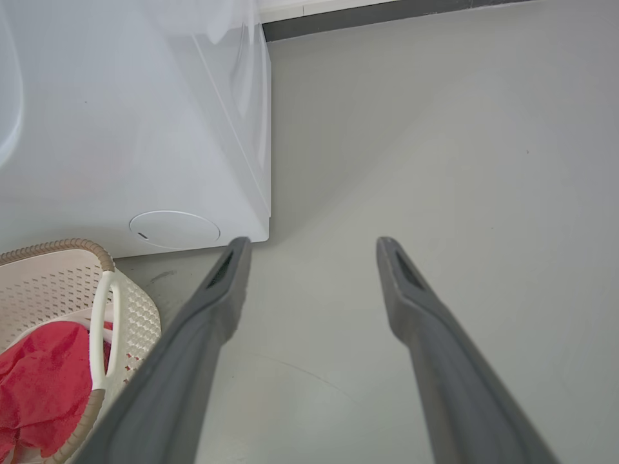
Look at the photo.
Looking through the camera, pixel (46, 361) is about 14.8 in away.
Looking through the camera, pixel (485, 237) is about 18.2 in away.
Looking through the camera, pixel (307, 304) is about 17.6 in away.
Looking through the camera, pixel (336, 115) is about 24.5 in away.
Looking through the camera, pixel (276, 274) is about 18.7 in away.
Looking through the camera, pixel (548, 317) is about 15.7 in away.
